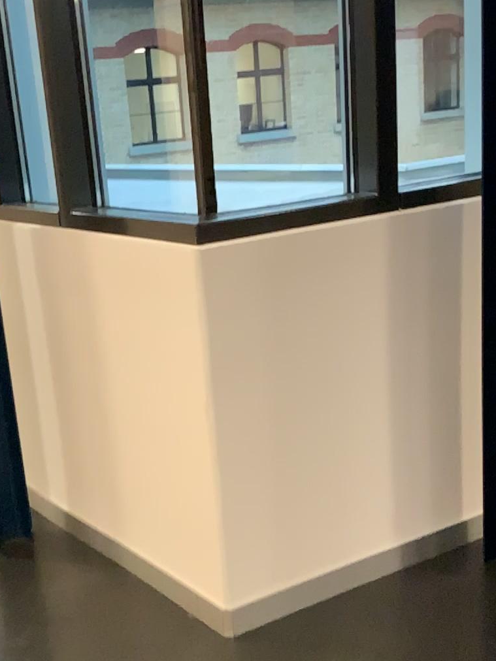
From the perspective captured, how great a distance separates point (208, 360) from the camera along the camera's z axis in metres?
2.59

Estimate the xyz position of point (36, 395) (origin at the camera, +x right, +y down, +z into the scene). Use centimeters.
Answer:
(-71, 22, 346)

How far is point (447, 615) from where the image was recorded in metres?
2.82

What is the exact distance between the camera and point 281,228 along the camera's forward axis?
8.78 ft

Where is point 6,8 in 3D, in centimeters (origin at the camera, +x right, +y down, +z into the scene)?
(-78, -103, 341)

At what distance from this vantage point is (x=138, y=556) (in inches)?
124

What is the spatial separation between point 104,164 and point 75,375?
0.85 m

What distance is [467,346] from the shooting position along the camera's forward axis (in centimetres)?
307

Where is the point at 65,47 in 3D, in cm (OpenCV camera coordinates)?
(-53, -82, 306)

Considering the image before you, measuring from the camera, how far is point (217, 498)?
266 cm

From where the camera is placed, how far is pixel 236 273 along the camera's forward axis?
103 inches

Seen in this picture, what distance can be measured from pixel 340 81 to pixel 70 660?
1698 millimetres

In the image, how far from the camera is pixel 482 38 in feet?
9.08

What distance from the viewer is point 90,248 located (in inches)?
117
